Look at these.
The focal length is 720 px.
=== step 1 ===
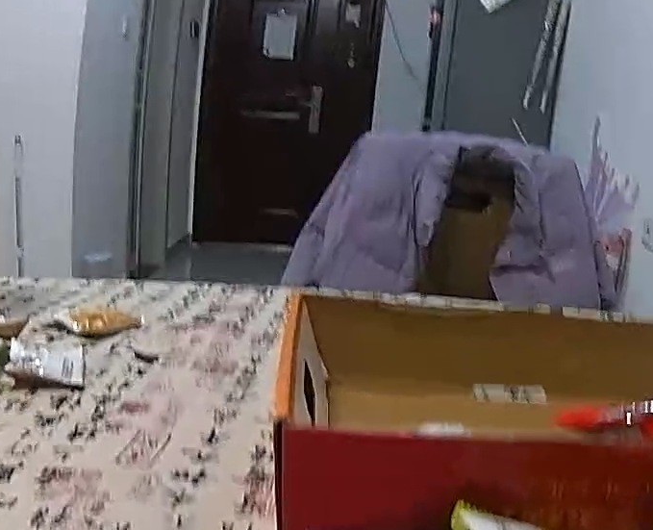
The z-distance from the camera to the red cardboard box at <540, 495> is 29 centimeters.
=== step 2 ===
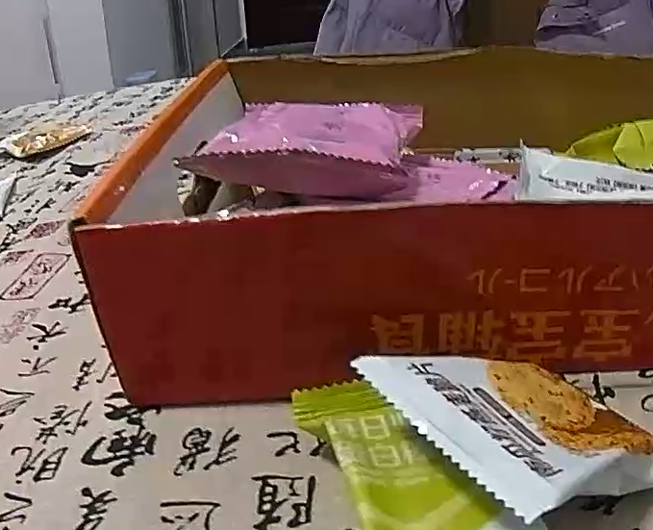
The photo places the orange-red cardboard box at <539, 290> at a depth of 21 centimeters.
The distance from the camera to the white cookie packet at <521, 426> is 17 centimeters.
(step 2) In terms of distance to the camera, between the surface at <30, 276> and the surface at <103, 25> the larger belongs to the surface at <103, 25>.
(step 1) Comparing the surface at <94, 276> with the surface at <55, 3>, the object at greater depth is the surface at <94, 276>.
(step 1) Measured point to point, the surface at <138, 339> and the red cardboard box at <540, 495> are 40 centimeters apart.
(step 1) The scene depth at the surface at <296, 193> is 494 centimeters.
